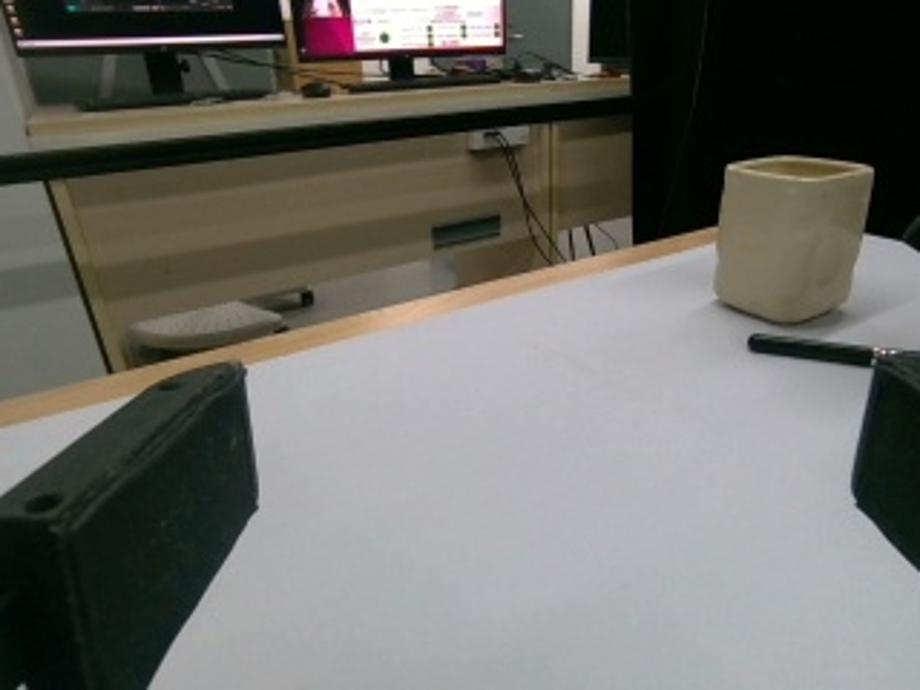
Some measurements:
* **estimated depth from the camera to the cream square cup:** 427 mm
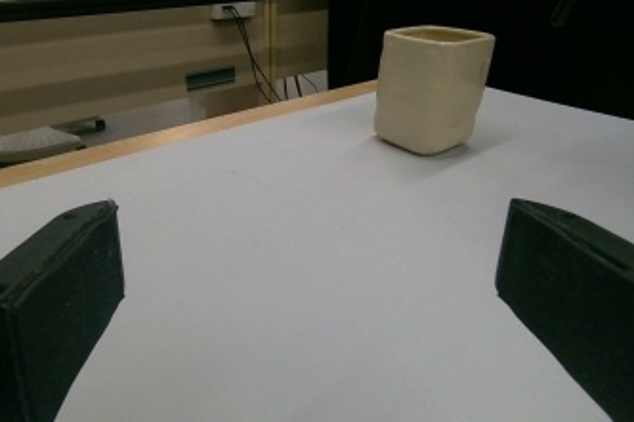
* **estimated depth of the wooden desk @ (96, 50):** 1308 mm
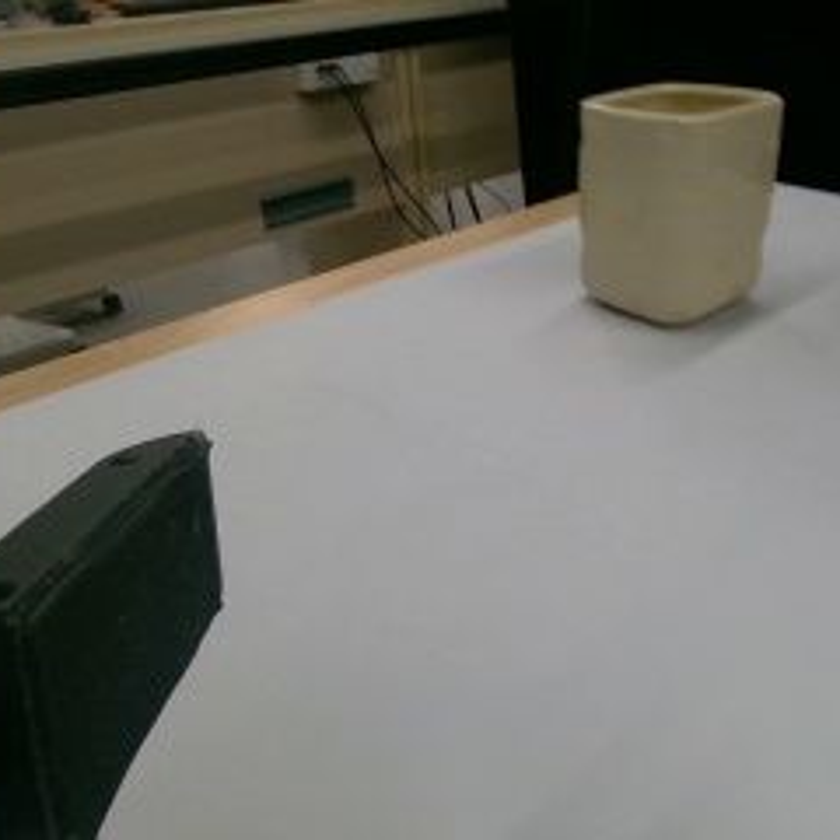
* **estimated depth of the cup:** 361 mm
